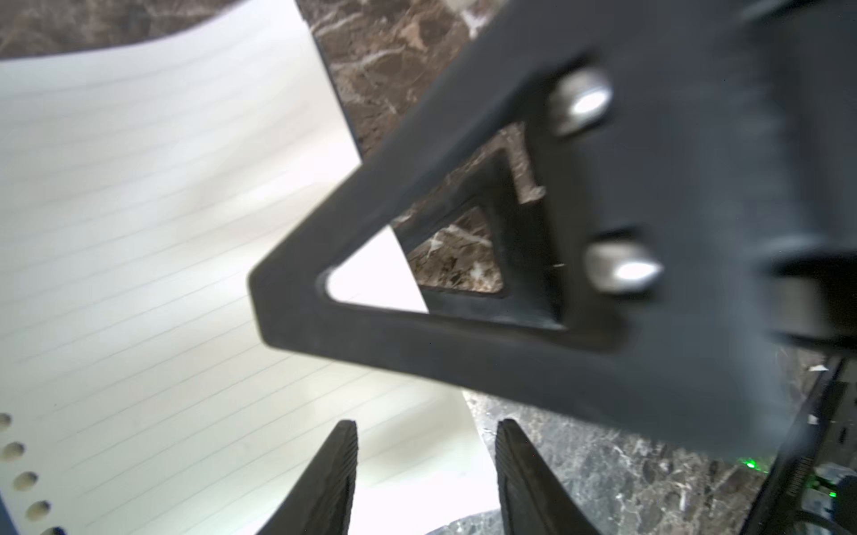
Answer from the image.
**Question:** Estimate the straight-line distance from the gripper tips to the page. Use cm. Round it.
**Answer:** I'd put it at 14 centimetres.

